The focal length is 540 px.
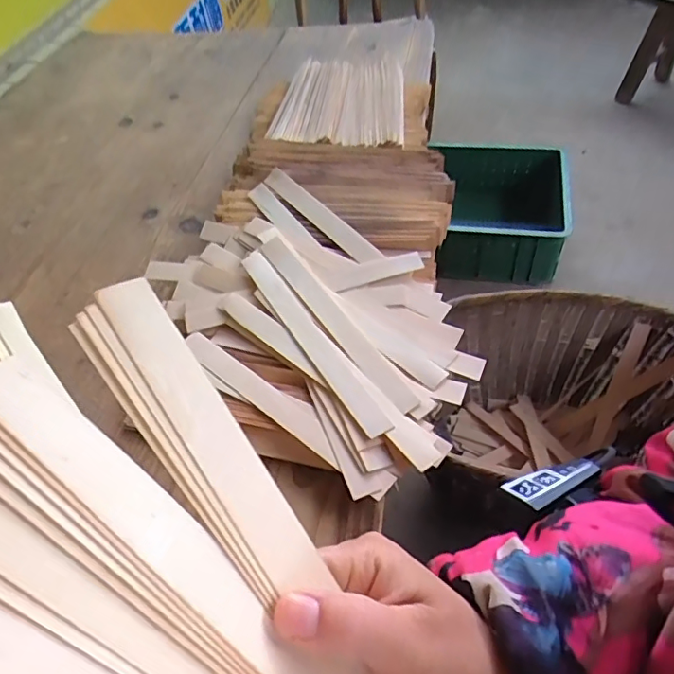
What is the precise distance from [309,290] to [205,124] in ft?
1.509

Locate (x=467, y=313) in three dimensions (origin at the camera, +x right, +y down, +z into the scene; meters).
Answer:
(0.202, -0.036, 0.831)

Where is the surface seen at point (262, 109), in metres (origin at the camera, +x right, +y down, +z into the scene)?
(-0.112, -0.344, 0.812)

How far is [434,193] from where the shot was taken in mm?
608

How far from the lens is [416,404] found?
442 mm

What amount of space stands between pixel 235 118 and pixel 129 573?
2.564ft

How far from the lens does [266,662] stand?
18.7cm

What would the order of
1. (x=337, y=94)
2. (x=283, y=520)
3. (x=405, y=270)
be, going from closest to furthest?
1. (x=283, y=520)
2. (x=405, y=270)
3. (x=337, y=94)

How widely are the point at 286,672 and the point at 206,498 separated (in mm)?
67

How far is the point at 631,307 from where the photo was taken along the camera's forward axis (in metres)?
0.745

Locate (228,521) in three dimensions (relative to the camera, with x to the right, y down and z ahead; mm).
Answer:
(-40, 69, 200)

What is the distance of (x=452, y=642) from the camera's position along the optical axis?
8.09 inches

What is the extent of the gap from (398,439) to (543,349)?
0.534m

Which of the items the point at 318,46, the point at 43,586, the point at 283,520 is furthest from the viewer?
the point at 318,46

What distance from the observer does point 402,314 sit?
0.512m

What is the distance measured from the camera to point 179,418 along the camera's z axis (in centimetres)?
20.2

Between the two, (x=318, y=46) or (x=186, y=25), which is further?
(x=186, y=25)

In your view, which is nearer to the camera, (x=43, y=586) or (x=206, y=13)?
(x=43, y=586)

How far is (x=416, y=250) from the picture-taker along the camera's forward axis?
55.5 cm

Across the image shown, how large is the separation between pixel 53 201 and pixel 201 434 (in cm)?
68.1

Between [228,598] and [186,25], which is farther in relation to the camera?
[186,25]

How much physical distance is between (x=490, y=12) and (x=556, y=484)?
1499 mm

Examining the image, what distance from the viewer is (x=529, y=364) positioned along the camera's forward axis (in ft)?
2.949
